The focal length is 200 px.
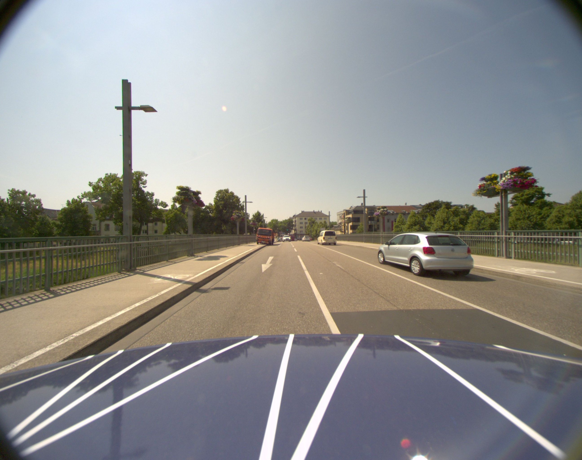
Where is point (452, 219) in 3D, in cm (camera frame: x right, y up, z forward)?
(3793, 295, 4835)

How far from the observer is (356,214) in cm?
7183

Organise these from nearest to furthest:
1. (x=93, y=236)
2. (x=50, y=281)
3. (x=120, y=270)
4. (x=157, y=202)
(x=50, y=281) < (x=120, y=270) < (x=157, y=202) < (x=93, y=236)

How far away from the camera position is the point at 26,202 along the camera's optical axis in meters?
53.1

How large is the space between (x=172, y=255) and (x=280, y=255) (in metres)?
6.44

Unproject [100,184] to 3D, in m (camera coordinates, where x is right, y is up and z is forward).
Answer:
(-42.36, 10.54, 45.05)

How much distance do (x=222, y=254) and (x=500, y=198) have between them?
1574 cm

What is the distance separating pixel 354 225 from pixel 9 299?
73656 millimetres

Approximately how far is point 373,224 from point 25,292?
7543 cm

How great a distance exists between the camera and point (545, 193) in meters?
51.4

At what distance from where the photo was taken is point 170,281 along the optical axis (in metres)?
6.68

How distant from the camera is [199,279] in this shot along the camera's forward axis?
22.3 feet

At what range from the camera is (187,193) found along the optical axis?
11.7 metres

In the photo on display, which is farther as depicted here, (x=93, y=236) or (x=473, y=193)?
(x=93, y=236)

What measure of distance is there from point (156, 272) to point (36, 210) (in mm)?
78022

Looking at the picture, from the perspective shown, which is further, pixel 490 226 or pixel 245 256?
pixel 490 226

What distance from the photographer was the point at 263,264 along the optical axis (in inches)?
422

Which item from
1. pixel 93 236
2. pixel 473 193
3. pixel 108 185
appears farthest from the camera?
pixel 93 236

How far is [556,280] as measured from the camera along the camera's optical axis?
6.00 meters

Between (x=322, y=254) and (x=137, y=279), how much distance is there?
1060 centimetres

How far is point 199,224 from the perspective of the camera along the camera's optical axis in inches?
2249

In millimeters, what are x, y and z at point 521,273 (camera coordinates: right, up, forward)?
(7886, -1409, 7025)

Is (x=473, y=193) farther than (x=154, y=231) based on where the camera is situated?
No
